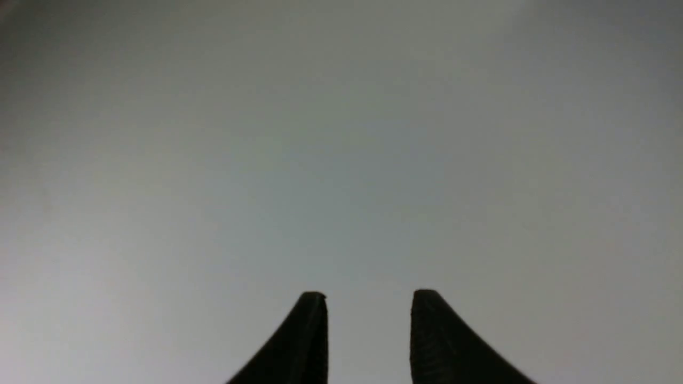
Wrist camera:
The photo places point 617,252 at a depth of 21 inches.
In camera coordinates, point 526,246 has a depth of 21 inches.
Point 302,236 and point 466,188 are 8 inches apart.
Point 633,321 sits 20 inches from the camera.
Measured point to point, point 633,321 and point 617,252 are 3 inches apart.
